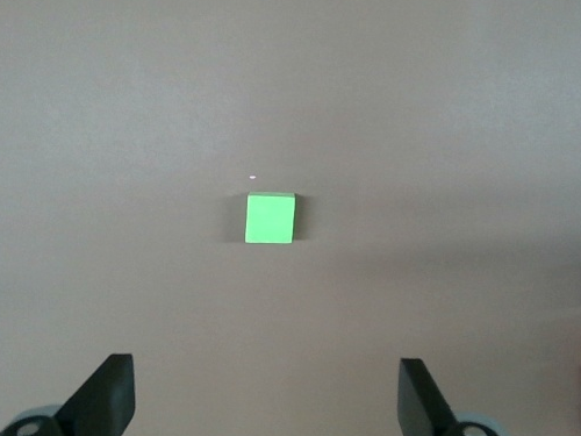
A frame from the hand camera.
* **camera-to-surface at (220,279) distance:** 0.640 metres
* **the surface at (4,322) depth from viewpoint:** 0.645 metres
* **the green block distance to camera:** 0.569 metres
